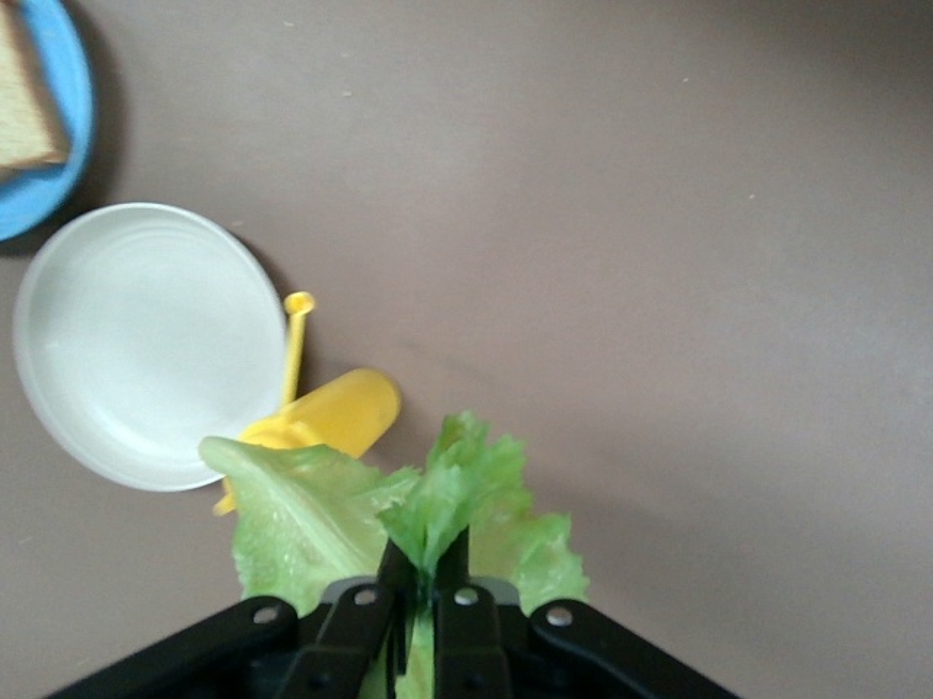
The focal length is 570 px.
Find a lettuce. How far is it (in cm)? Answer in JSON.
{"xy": [318, 510], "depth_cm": 15.6}
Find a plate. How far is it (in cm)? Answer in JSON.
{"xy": [150, 319], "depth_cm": 39.2}
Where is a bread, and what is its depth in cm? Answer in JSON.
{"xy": [34, 141], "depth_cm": 36.6}
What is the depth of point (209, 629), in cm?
10.6
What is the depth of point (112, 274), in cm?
38.7
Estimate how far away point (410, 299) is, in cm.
37.5
